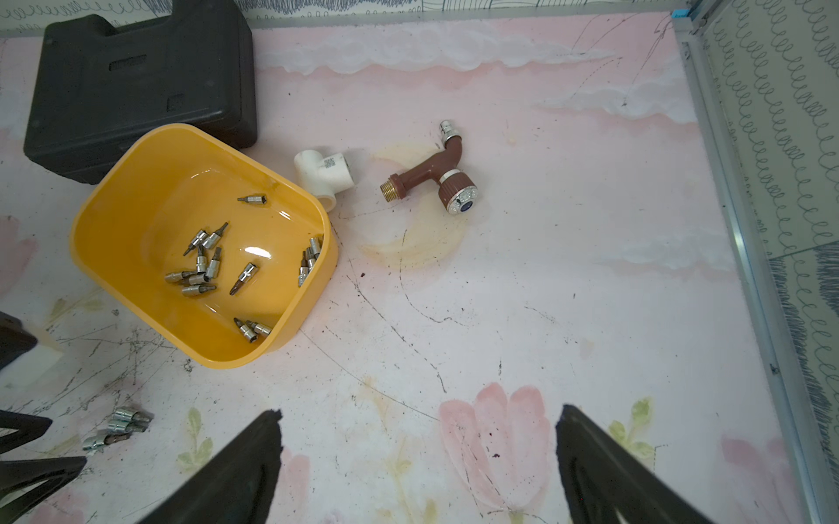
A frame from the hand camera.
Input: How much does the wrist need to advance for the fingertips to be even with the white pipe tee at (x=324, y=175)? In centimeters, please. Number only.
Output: 25.6
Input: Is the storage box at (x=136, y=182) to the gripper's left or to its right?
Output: left
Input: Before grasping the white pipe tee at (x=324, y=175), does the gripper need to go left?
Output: Yep
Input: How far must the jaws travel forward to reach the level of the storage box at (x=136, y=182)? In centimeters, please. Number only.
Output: 25.1
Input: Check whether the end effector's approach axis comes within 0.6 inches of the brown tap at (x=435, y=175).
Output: Nope
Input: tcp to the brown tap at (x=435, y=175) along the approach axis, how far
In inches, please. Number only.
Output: 10.5
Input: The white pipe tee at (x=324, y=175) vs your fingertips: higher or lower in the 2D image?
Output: Higher
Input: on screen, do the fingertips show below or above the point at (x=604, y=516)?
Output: Above
